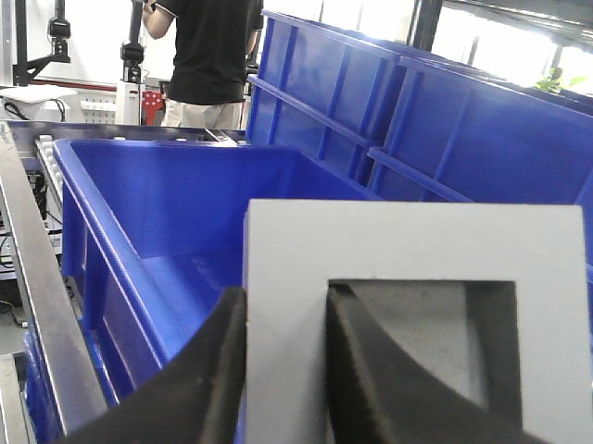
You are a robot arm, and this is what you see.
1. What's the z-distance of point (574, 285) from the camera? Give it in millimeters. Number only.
117
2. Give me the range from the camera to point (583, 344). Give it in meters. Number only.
0.116
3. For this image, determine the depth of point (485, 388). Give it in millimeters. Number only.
126
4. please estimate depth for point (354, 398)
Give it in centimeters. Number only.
8.5
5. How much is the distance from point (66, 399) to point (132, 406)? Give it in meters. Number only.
0.378
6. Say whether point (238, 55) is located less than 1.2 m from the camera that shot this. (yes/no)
No
